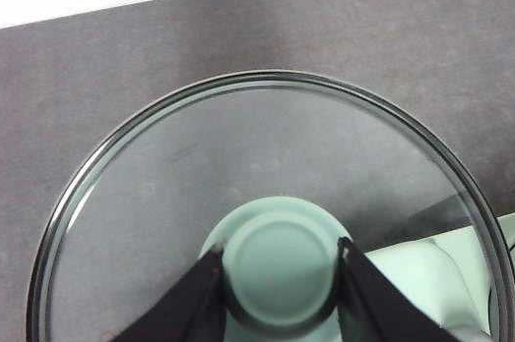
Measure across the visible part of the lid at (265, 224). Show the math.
Physical span ≈ 15.8 cm
Opposite edges: (47, 229), (495, 219)
Span in the image = √((495 − 47)² + (229 − 219)²) = 448 px
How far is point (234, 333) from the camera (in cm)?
10.5
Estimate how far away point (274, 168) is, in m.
0.423
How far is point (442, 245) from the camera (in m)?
0.325
